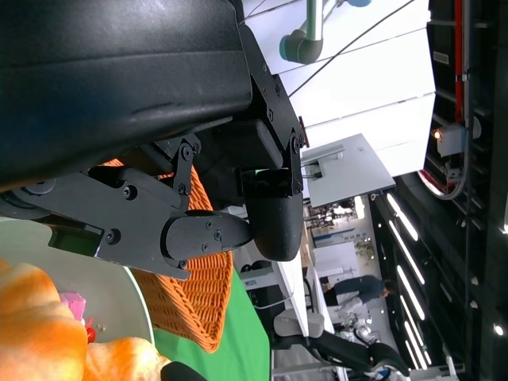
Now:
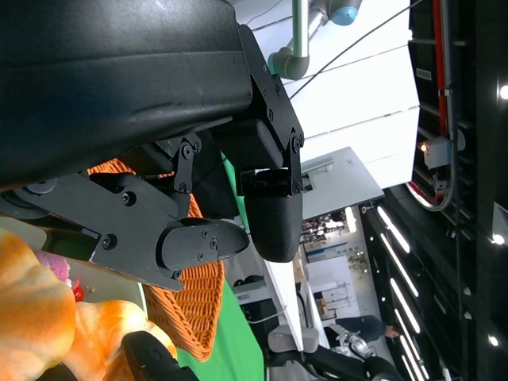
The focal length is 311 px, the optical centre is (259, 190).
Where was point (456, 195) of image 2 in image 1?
[469, 184]
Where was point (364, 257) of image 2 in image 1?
[372, 243]
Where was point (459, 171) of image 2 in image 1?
[473, 160]
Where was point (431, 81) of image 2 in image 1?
[448, 65]
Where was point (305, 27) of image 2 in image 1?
[320, 8]
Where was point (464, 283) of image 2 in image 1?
[472, 273]
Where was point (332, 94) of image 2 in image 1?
[345, 78]
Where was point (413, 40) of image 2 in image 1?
[432, 21]
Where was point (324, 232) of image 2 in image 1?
[332, 218]
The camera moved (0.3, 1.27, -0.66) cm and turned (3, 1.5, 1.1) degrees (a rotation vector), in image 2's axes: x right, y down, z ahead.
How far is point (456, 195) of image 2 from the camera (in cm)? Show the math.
In image 1: (469, 184)
Lens distortion: small
Corrected for the turn = (469, 184) rotated by (-3, -1.5, -1.1) degrees = (457, 196)
Shift in x = 457 - 456 = 1 px, too small to triangulate
Depth by eye ≈ 382.2 cm
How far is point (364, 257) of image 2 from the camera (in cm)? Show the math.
In image 1: (372, 243)
Lens distortion: small
Corrected for the turn = (372, 243) rotated by (-3, -1.5, -1.1) degrees = (365, 257)
Shift in x = 365 - 364 = 1 px, too small to triangulate
Depth by eye ≈ 481.4 cm
